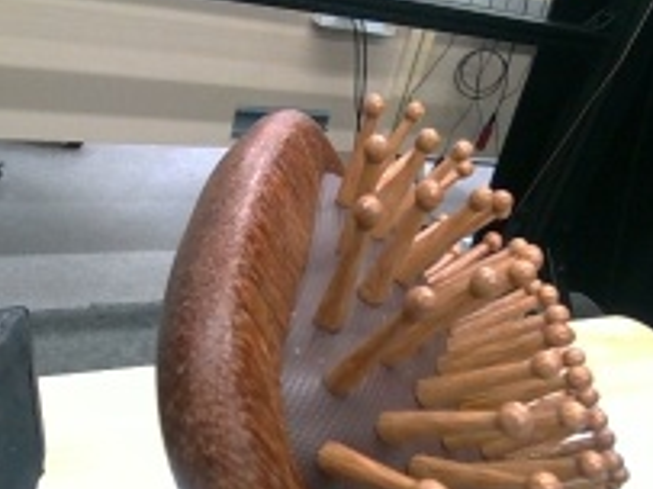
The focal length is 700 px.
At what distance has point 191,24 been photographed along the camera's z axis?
4.131ft

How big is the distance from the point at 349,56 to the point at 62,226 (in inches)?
29.82

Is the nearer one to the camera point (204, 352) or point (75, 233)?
point (204, 352)

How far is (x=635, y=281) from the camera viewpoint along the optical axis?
151.7cm

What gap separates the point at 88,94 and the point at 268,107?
35.5cm

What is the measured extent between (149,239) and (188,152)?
566 mm

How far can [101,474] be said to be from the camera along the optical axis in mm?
290

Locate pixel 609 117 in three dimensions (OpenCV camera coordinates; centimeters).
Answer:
(51.9, -23.1, 132.2)

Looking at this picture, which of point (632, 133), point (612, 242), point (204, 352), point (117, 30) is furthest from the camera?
point (612, 242)

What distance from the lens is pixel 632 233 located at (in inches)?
58.69

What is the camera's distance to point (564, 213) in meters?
1.41

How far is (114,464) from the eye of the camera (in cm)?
29.7

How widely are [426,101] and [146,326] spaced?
0.78m

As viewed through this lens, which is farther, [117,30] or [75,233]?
[75,233]

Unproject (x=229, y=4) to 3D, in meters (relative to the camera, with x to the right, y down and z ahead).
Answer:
(-0.175, -0.428, 1.268)

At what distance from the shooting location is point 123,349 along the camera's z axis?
1.29 metres

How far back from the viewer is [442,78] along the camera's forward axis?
156.4 centimetres

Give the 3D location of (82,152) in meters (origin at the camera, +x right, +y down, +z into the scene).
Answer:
(-0.695, -0.258, 1.960)

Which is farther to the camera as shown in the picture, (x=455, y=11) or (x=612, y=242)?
(x=612, y=242)

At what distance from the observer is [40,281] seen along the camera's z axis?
1401mm

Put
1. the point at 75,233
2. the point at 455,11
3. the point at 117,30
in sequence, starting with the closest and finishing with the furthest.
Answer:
the point at 455,11 → the point at 117,30 → the point at 75,233

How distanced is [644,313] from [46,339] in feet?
3.98

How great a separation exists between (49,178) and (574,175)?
49.59 inches
